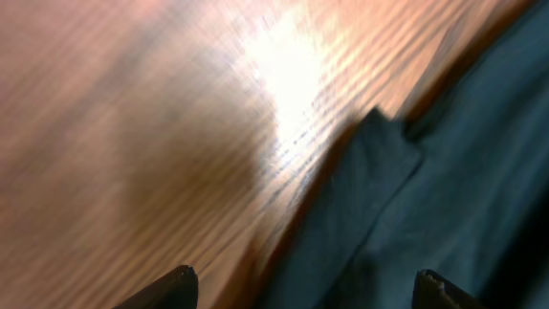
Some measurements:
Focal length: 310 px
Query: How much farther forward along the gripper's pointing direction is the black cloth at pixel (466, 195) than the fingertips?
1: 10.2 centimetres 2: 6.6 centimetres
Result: 2
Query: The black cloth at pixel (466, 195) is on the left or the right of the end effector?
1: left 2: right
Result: 2
